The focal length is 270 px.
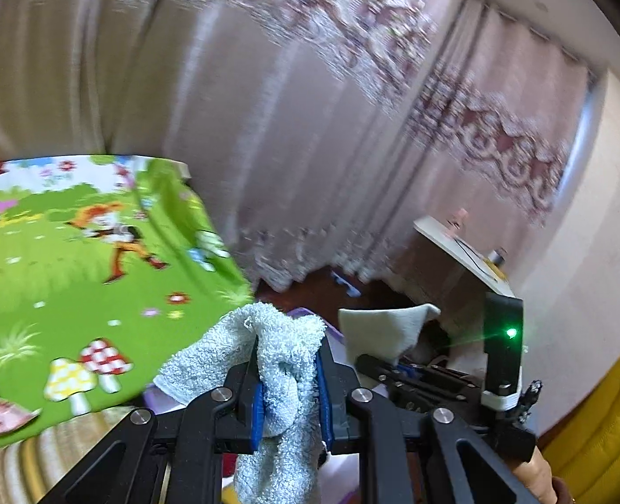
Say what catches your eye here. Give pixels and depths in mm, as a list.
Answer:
- green cartoon mat [73,284]: 272 mm

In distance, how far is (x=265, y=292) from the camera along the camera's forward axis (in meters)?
1.387

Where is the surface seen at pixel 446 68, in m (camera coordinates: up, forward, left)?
(1.116, 1.204, -0.842)

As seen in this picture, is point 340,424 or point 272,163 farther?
point 272,163

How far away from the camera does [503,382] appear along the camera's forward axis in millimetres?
120

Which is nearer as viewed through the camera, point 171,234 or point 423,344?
point 171,234

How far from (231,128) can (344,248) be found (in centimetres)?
127.1

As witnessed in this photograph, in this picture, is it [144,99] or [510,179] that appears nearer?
[144,99]

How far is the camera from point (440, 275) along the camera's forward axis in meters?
1.680

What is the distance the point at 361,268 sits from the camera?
1.813 metres

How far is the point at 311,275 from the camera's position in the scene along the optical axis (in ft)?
5.941

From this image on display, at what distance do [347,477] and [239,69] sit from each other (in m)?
0.875

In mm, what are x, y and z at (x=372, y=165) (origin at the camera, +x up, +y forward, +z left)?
(476, 1421, -347)

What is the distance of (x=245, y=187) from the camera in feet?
2.801

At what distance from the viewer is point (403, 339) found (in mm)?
210

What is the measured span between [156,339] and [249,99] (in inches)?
24.85

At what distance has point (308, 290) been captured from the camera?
64.84 inches

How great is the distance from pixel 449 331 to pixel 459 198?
2.986 feet
